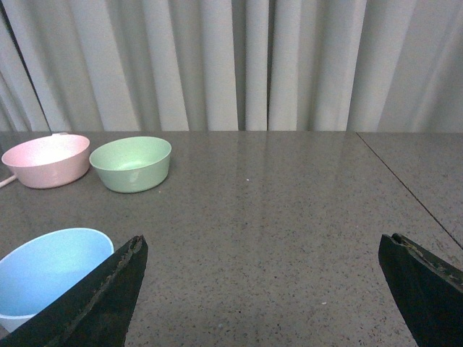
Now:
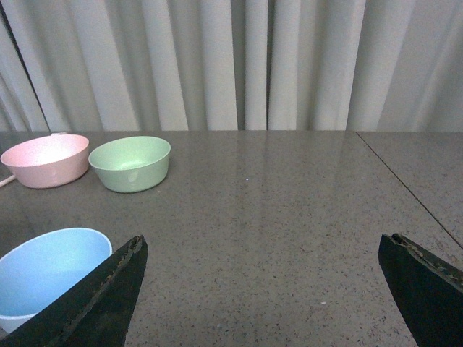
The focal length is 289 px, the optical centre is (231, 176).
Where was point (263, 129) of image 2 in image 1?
[264, 129]
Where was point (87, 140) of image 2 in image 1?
[87, 140]
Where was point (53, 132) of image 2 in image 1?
[53, 132]
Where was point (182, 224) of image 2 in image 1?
[183, 224]
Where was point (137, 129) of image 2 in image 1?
[138, 129]
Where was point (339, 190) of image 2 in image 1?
[340, 191]
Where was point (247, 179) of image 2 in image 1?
[247, 180]
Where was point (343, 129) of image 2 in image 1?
[344, 129]
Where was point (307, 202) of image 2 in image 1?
[308, 202]
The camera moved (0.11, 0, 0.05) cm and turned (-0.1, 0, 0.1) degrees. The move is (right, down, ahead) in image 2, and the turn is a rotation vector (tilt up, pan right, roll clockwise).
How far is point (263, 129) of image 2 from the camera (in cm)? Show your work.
Same point in image 1: (264, 129)
Lens distortion: small
With the camera's turn undone = (264, 129) rotated by (0.1, 0, -0.1) degrees = (264, 128)
Disparity in x = 264 - 263 = 1 px, too small to triangulate
Depth by eye ~ 62.5 cm
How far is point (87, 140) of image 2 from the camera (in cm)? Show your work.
Same point in image 1: (87, 140)
Lens distortion: small
With the camera's turn undone = (87, 140) rotated by (0.1, 0, -0.1) degrees = (87, 140)
Disparity in x = 87 - 87 = 0 px, too small to triangulate
Depth by eye ~ 46.4 cm
